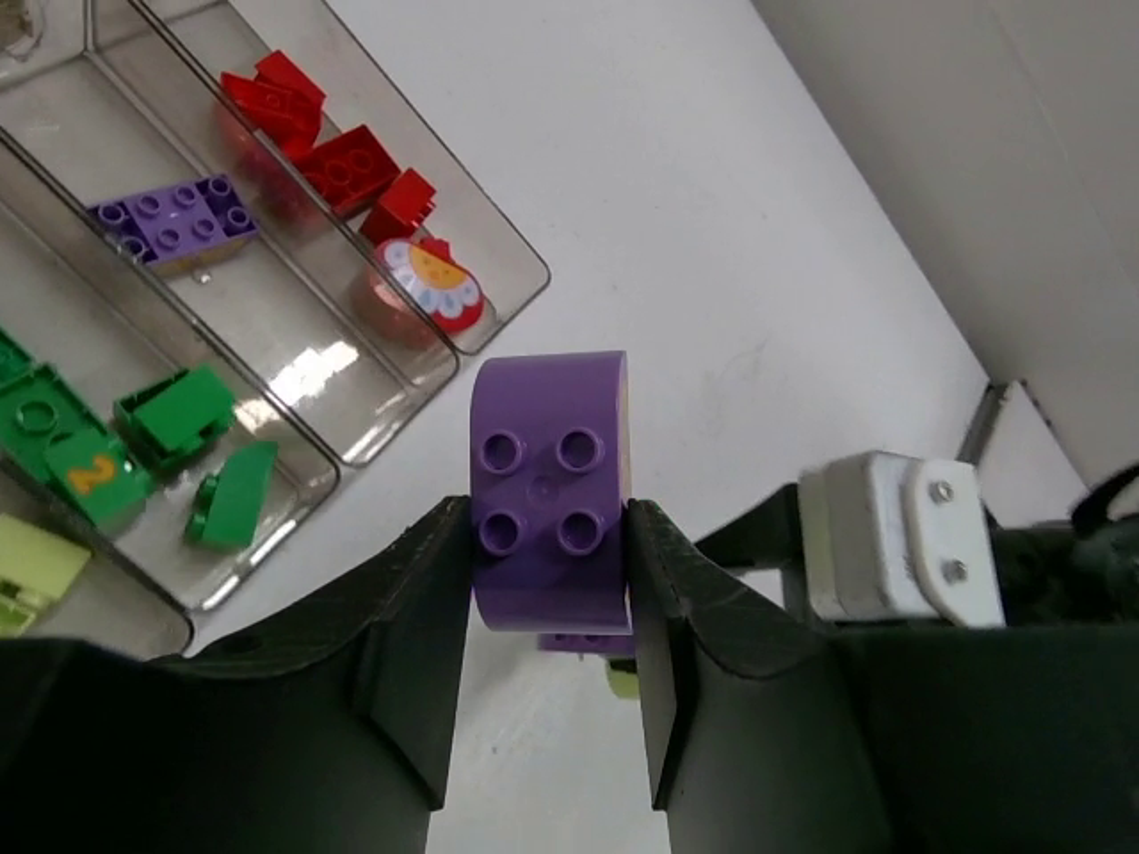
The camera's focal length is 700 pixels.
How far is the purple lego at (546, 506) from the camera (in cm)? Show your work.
True size ≈ 3.1 cm
Endpoints: (470, 508), (626, 504)
Apparent size = sqrt((626 - 470)^2 + (508 - 504)^2) = 156 px
Depth = focal length * true size / apparent size = 700 * 3.1 / 156 = 13.9 cm
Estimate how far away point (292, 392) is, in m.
0.343
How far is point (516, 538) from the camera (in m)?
0.136
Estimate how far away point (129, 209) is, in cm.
30.0
